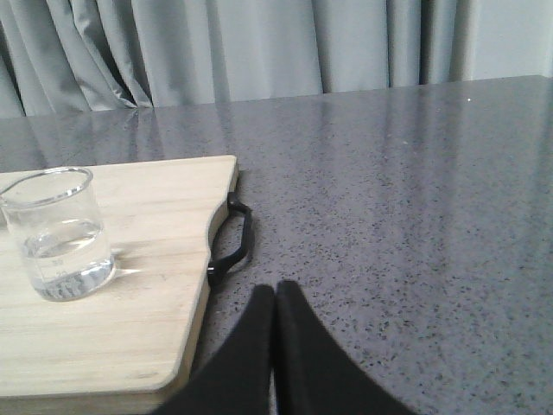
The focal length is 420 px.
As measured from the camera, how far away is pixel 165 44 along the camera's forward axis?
69.9 centimetres

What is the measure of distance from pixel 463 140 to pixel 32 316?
1.367 ft

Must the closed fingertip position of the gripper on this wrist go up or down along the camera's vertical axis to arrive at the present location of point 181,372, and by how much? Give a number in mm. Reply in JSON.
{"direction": "down", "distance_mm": 43}

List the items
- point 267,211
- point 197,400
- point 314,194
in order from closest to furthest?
point 197,400 → point 267,211 → point 314,194

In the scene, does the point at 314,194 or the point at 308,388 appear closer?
the point at 308,388

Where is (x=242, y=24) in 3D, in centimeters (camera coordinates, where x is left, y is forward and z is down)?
(6.2, 70.5, -28.7)

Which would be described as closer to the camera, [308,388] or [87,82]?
[308,388]

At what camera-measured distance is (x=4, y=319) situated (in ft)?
0.73

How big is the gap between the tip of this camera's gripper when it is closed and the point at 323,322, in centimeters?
11.6

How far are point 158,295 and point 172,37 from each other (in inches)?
22.94

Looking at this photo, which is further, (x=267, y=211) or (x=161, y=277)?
(x=267, y=211)

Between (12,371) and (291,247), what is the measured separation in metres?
0.17

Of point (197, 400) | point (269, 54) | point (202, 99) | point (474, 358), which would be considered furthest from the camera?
point (202, 99)

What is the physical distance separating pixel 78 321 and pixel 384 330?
0.506 ft

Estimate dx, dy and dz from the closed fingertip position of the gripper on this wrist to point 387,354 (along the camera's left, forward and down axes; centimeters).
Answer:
(-5.1, 8.6, 4.2)

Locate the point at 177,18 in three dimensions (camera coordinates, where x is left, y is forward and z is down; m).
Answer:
(0.167, 0.699, -0.294)

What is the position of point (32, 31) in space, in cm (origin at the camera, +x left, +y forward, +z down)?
(39.5, 68.2, -26.6)

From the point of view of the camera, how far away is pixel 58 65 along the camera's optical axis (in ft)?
2.36

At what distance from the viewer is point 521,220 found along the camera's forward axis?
30.0cm

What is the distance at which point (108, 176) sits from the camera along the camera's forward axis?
1.307 feet

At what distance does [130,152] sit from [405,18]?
18.36 inches

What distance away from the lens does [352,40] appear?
0.69 m

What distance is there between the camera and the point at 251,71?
732 millimetres

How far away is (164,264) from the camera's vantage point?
25.2 centimetres

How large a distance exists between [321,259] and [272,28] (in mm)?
509

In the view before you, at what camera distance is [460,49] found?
699 millimetres

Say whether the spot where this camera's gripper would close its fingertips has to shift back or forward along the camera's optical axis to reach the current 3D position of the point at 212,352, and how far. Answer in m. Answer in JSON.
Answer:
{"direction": "forward", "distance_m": 0.096}
